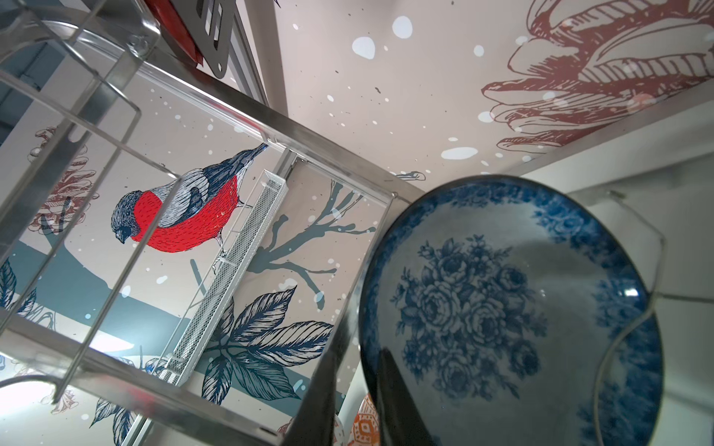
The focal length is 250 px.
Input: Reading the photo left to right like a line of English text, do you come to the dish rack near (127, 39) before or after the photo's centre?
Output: Before
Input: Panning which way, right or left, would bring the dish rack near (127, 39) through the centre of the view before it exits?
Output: Left
